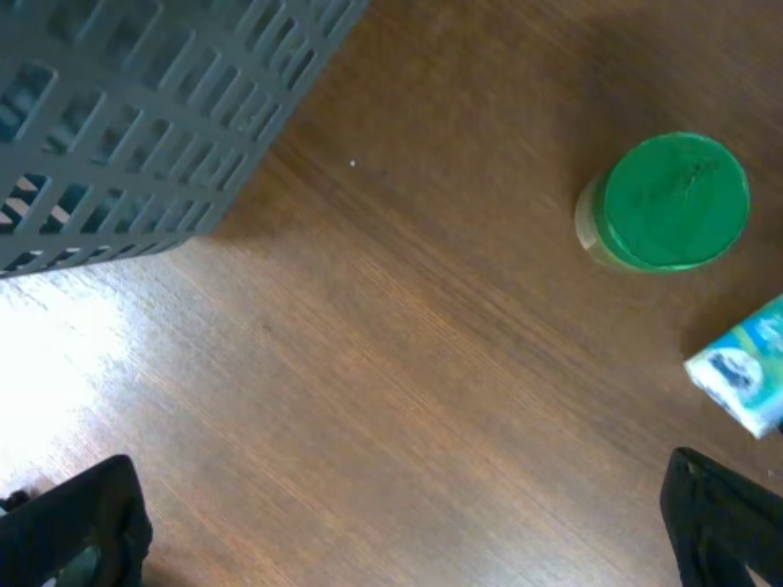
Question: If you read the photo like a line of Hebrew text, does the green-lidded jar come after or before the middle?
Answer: Before

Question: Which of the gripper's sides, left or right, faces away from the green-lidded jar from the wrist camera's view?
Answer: Left

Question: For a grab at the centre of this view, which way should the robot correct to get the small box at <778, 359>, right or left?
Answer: Right

